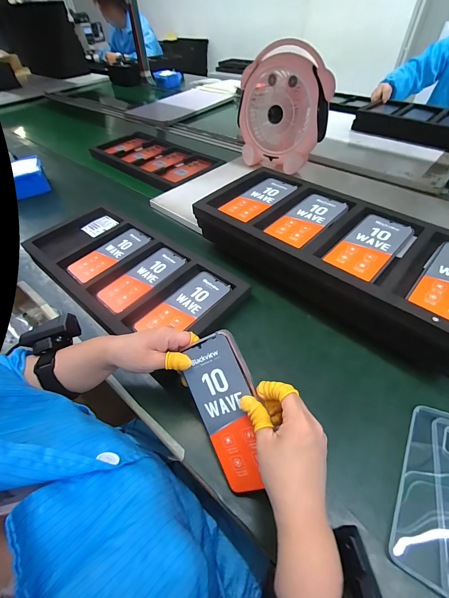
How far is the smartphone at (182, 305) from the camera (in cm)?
47.5
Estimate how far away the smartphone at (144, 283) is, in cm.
52.9
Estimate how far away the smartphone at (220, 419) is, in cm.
30.5
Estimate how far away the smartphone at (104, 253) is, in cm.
58.6
